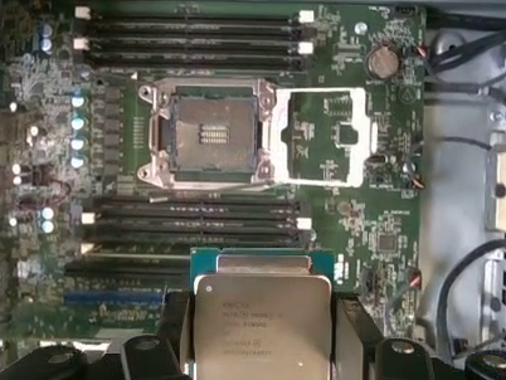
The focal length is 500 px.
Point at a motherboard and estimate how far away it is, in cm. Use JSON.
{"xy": [170, 127], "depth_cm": 34.1}
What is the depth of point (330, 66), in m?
0.341
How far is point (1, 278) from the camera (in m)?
0.339
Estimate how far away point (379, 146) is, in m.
0.342
